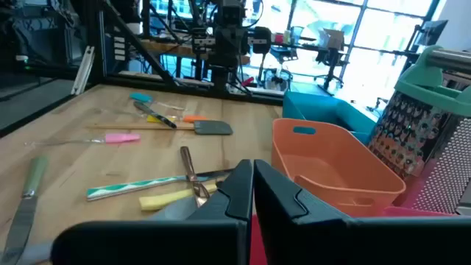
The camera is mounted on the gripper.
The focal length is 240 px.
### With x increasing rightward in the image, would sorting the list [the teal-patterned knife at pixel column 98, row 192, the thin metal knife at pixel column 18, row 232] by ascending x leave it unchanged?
no

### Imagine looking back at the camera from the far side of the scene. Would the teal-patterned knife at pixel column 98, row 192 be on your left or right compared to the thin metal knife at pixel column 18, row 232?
left

